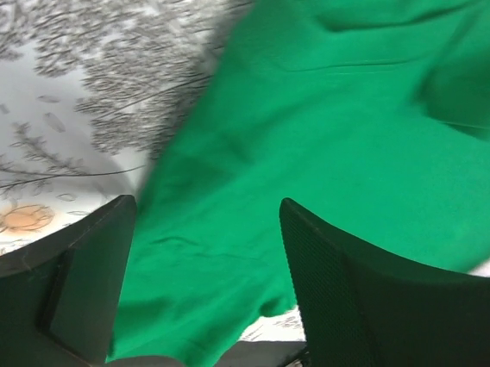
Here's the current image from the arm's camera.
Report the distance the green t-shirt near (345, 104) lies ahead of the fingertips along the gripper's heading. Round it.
Around 4 centimeters

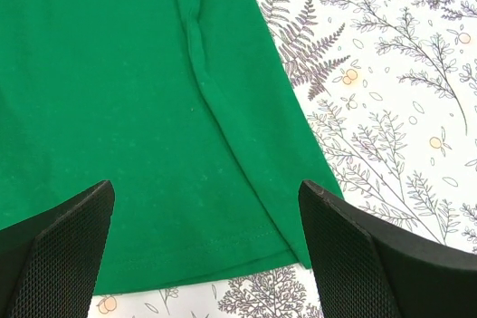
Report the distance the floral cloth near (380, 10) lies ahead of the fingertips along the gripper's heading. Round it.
Around 18 centimeters

